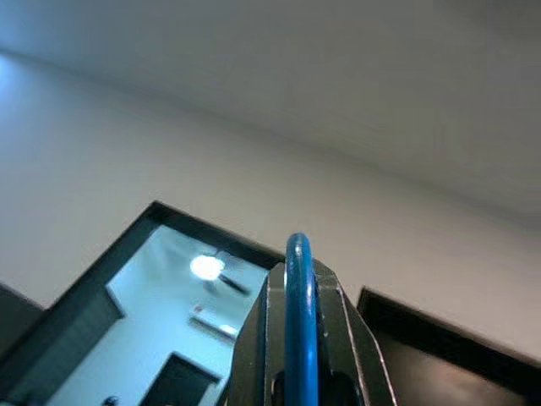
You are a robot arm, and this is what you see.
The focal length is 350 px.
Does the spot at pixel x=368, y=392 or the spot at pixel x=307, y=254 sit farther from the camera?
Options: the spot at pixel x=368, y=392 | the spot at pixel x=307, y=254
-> the spot at pixel x=307, y=254
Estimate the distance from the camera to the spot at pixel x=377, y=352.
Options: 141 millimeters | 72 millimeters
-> 72 millimeters
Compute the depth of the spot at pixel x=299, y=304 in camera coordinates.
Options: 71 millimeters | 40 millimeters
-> 71 millimeters
